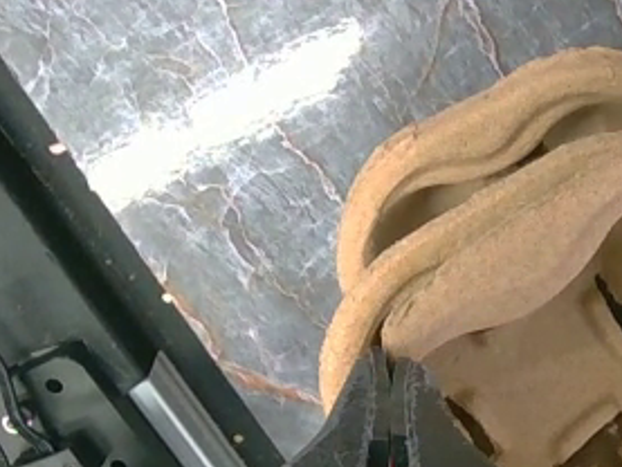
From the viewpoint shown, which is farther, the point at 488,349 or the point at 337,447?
the point at 488,349

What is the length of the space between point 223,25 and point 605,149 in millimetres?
141

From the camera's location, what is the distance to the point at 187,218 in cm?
30.4

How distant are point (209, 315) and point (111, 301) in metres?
0.039

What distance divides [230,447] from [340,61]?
0.529ft

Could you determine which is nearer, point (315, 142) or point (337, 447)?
point (337, 447)

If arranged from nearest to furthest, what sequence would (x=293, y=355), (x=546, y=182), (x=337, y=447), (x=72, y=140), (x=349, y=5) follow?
(x=337, y=447)
(x=546, y=182)
(x=349, y=5)
(x=72, y=140)
(x=293, y=355)

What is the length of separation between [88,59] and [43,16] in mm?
18

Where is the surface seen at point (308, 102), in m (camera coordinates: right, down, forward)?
(0.000, -0.041, 0.282)

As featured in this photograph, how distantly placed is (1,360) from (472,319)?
21.5 cm

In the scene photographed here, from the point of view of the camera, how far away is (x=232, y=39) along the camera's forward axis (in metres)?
0.277

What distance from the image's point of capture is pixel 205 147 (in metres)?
0.292

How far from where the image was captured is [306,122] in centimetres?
28.4

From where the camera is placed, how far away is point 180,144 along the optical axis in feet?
0.961

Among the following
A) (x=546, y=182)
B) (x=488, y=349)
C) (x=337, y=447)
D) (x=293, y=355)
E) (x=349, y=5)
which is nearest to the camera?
(x=337, y=447)

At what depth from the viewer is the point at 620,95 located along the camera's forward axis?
20.9cm

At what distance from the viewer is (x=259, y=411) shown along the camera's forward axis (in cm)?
33.2

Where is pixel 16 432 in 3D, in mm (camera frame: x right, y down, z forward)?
(-110, 75, 341)

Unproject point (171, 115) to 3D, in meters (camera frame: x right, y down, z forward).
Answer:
(-0.044, -0.038, 0.289)

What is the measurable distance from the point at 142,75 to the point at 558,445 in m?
0.172

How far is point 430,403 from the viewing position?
0.393ft

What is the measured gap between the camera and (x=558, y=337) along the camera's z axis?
0.200m

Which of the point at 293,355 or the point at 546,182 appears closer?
the point at 546,182
